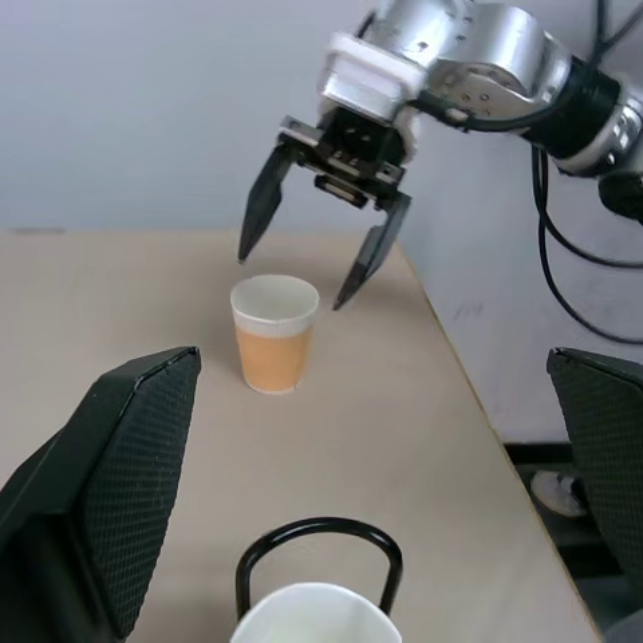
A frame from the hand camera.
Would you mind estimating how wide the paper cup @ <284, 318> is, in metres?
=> Something like 0.060 metres.
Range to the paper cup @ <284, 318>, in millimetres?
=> Its depth is about 455 millimetres.
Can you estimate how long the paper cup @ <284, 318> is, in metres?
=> Somewhere around 0.100 metres.
